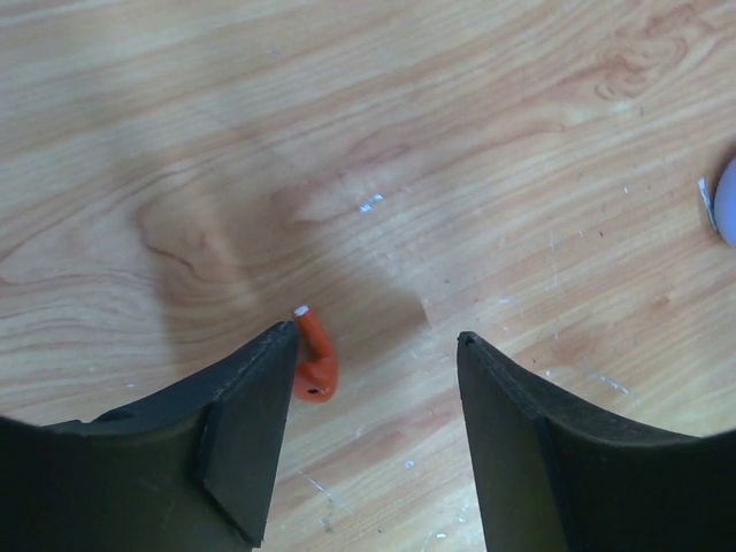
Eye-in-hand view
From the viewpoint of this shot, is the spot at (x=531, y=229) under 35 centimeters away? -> Yep.
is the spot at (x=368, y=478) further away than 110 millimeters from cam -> Yep.
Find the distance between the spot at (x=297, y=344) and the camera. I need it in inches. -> 5.9 inches.
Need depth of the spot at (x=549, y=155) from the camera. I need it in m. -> 0.168 meters.
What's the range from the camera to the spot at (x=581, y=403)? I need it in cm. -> 8.7 centimeters.
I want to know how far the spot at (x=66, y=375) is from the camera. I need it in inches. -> 5.3 inches.
